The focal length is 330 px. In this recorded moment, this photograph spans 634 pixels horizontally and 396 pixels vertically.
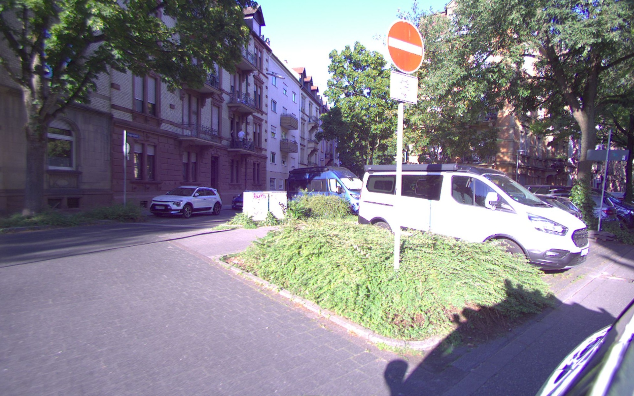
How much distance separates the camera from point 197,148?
2362 cm

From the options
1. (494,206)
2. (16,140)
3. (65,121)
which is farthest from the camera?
(65,121)

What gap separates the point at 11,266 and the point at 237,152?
2266 centimetres

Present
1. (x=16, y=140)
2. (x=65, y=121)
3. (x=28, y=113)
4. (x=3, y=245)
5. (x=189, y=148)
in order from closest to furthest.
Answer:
(x=3, y=245) < (x=28, y=113) < (x=16, y=140) < (x=65, y=121) < (x=189, y=148)

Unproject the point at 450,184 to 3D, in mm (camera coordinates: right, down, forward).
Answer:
(2948, -194, 7019)

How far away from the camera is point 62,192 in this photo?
14073mm

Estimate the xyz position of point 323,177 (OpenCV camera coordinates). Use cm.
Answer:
(57, -83, 1722)

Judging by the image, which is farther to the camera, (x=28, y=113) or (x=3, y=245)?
(x=28, y=113)

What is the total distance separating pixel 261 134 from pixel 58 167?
21228 mm

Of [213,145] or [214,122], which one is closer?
[213,145]

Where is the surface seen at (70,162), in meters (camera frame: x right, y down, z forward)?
(-10.97, -1.38, 14.87)

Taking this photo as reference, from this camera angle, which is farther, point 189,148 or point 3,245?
point 189,148

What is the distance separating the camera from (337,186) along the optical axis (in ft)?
53.5

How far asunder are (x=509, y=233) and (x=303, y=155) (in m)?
44.2

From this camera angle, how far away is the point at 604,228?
1075cm

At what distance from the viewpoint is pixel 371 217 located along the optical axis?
8.60 meters

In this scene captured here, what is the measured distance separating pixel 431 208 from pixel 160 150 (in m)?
17.4

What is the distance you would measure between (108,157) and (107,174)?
818 millimetres

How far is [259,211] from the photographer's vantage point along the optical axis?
37.6ft

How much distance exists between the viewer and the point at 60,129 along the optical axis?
1685 cm

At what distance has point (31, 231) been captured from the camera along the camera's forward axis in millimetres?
8837

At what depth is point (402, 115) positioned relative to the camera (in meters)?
3.89

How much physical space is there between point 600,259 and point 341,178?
1066 cm
